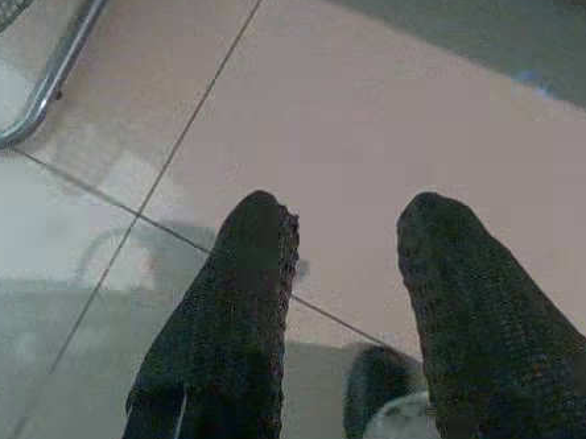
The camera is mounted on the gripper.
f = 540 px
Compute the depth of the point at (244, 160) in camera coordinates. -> 69.0 cm
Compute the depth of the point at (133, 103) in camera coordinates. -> 71.3 cm
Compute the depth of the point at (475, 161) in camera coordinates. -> 65.2 cm
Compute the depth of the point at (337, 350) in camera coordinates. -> 65.5 cm
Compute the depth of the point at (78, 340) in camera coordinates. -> 68.3 cm
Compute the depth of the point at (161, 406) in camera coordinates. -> 6.2 cm
